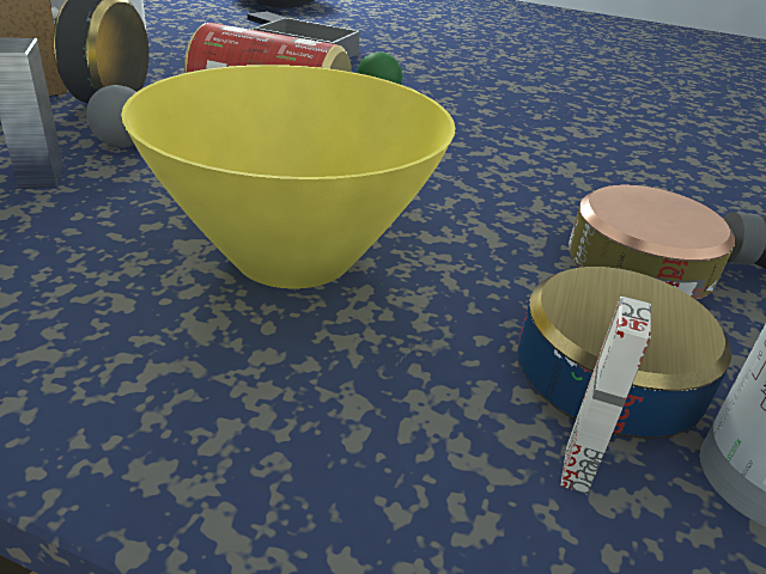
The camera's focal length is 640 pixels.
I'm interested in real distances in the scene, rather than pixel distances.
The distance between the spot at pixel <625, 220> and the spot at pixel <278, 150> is 20.3 centimetres.
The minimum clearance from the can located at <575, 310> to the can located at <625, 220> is 2.8 centimetres.
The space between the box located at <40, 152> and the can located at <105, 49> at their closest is 8.4 centimetres.
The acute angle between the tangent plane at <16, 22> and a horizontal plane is 90°.
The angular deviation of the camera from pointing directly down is 56°.
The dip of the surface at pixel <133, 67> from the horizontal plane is 90°.
